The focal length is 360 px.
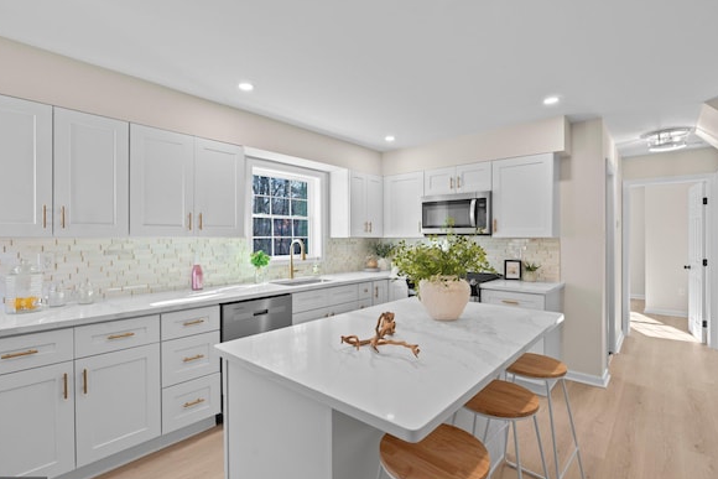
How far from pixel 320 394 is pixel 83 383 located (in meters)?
1.81

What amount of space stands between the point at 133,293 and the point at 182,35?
1.89m

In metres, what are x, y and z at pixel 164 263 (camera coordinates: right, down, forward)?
(-1.60, 0.19, 2.94)

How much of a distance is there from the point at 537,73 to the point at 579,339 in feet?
8.35

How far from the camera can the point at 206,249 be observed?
323 centimetres

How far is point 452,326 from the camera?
5.66ft

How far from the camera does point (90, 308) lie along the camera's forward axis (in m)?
2.23

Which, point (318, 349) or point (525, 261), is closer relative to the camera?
point (318, 349)

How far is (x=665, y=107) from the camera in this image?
3.12 m

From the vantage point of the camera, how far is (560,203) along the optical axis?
3653 millimetres

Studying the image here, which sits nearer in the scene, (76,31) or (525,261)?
(76,31)

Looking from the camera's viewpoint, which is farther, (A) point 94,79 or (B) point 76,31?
(A) point 94,79

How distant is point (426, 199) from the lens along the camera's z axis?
4.31 meters

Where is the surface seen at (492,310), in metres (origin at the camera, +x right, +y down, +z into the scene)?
(0.78, 0.41, 2.10)

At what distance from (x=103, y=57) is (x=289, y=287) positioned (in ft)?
6.81

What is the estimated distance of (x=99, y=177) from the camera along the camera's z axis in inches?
92.7

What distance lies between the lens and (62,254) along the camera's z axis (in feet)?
7.93

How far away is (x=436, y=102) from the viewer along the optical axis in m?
3.08

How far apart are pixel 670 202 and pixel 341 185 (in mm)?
5713

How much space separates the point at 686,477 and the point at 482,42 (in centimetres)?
285

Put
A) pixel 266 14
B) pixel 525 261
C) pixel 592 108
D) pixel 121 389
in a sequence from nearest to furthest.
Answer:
pixel 266 14, pixel 121 389, pixel 592 108, pixel 525 261

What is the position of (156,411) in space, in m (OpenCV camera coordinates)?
(-1.32, 1.12, 2.33)

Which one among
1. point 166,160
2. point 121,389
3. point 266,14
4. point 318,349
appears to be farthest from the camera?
point 166,160
